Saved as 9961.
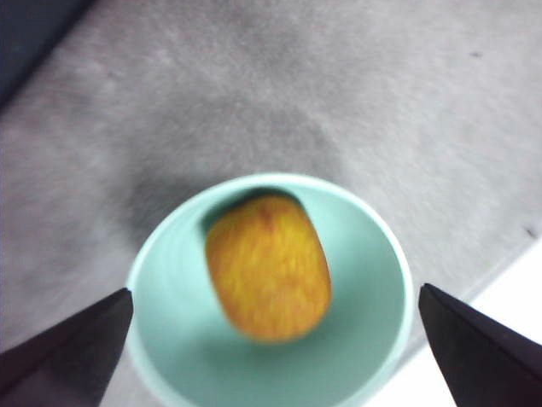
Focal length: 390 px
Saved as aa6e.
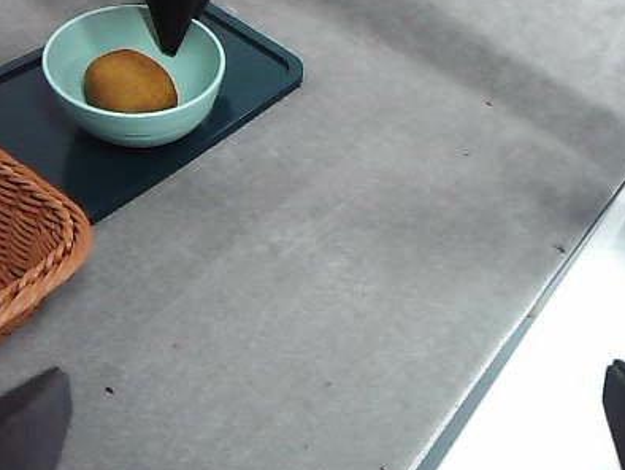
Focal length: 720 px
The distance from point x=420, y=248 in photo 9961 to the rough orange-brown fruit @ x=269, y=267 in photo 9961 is 10.0 cm.
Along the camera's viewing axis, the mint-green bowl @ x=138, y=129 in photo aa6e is 48.9 cm out.
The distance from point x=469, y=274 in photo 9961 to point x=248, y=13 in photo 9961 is 18.8 cm.
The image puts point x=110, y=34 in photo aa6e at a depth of 53.9 cm.
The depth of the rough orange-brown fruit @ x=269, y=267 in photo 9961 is 17.0 cm.
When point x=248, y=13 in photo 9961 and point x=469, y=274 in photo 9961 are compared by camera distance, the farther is point x=469, y=274 in photo 9961.
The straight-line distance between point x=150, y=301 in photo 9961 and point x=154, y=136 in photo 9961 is 8.1 cm.
